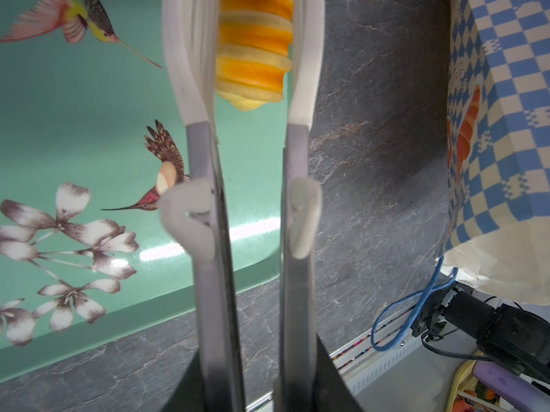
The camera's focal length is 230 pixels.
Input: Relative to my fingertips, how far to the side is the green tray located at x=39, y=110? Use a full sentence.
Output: Measured left/right from the fingertips, the green tray sits 12.0 cm to the left.
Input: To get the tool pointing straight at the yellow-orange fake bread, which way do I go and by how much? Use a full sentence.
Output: Aligning the claw with the yellow-orange fake bread in the tool frame takes 0.2 cm to the right and 10.5 cm up.
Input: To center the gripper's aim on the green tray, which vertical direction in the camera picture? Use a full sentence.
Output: To be aimed dead at the green tray, I should move in my camera view up.
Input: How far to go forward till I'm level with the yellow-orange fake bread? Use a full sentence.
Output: For the fingertips to be even with the yellow-orange fake bread, the arm must advance 9.5 cm.
